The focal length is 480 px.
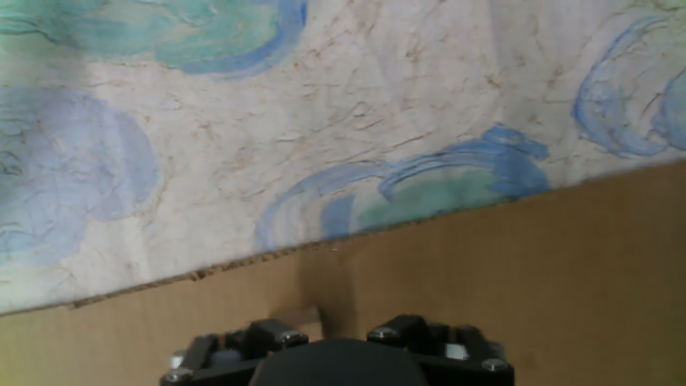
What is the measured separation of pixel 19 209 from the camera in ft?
0.884

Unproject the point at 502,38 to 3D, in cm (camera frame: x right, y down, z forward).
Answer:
(9.6, -9.3, 30.1)

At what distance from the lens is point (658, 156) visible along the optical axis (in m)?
0.322

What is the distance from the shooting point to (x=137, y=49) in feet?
0.893

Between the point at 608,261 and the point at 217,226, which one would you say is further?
the point at 608,261

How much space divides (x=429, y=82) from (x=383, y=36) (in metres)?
0.039

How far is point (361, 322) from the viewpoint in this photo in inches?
11.79

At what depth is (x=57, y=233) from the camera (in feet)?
0.904

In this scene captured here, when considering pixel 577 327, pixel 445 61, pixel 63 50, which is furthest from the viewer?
pixel 577 327

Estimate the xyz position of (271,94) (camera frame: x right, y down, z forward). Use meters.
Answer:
(-0.044, -0.055, 0.285)

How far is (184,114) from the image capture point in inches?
11.01

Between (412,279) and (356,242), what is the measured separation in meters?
0.042

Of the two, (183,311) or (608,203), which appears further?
(608,203)

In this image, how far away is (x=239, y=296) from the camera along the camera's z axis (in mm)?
289

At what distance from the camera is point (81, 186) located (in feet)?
0.902

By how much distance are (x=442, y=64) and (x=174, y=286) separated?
0.683 feet

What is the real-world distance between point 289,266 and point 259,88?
0.352 ft

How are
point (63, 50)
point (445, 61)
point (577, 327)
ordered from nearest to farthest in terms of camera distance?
point (63, 50) < point (445, 61) < point (577, 327)

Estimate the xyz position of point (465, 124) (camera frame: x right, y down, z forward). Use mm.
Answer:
(75, -40, 303)

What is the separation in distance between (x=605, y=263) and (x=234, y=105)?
25.6 centimetres

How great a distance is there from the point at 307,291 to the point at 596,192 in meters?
0.196

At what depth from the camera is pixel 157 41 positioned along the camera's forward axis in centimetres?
27.3
